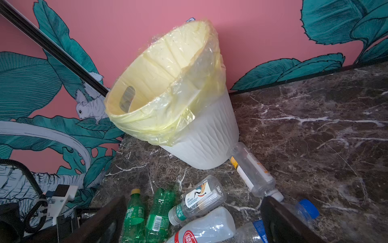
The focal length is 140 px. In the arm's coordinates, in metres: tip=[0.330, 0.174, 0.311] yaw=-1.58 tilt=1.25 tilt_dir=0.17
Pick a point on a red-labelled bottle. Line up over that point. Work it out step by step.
Red-labelled bottle: at (205, 229)
Going straight down, the gripper lands at: (253, 237)
Error right in the image ≈ -0.094 m
Error up in the image ≈ 0.018 m
Image right, in the arm's axes = (cos(yaw), sin(yaw)) = (cos(-1.58), sin(-1.58)) = (-0.009, -1.000)
Image up, in the arm's axes = (-sin(yaw), cos(yaw)) = (1.000, -0.009)
Move = error right × image right + error up × image up = -0.094 × (-0.009, -1.000) + 0.018 × (1.000, -0.009) = (0.019, 0.094) m
Target = tip + move = (0.330, 0.174) + (0.019, 0.094) = (0.349, 0.268) m
Distance to move = √(0.019² + 0.094²) = 0.096 m
Lined up before moving (within 0.02 m)? 0.096 ≥ 0.02, so no
